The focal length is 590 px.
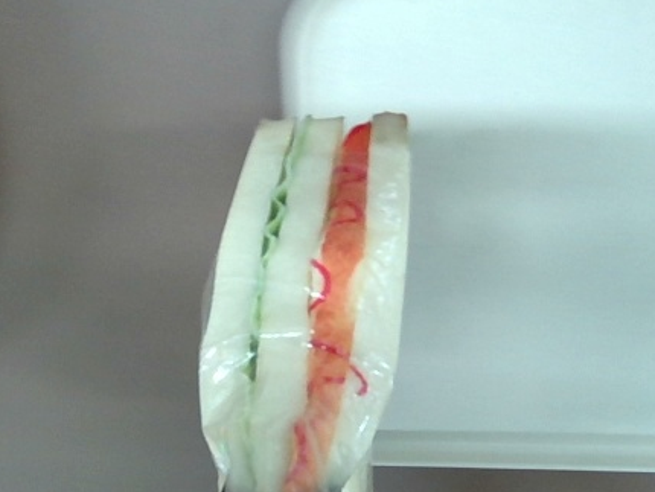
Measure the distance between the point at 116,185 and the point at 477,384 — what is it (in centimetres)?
22.8

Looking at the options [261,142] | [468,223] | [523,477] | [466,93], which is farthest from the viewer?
[523,477]

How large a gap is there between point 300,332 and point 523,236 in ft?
0.660

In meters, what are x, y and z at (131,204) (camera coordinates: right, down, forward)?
(-0.103, -0.021, 0.316)

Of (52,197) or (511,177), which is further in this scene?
(52,197)

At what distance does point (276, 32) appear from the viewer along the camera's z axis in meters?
0.281

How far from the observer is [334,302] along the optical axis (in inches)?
5.42

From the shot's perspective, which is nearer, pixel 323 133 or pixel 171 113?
pixel 323 133

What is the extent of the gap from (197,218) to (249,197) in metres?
0.160

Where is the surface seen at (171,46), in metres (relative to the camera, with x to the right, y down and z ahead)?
(-0.074, -0.094, 0.287)

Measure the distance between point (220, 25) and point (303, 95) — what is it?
0.050 meters

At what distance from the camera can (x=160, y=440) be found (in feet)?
1.216

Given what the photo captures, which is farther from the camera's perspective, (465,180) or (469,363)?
(469,363)

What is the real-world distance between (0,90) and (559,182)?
279 millimetres

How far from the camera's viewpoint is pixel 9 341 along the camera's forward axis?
0.352 metres

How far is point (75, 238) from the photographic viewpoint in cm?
32.4

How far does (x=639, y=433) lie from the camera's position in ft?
1.111

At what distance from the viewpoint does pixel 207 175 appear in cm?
30.7

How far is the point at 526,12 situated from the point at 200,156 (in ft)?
0.548

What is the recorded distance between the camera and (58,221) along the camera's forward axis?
12.66 inches

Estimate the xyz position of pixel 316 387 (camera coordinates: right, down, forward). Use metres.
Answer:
(-0.002, 0.031, 0.127)

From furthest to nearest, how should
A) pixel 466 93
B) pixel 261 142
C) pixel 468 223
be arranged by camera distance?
pixel 468 223, pixel 466 93, pixel 261 142

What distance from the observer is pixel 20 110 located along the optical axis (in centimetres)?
30.1
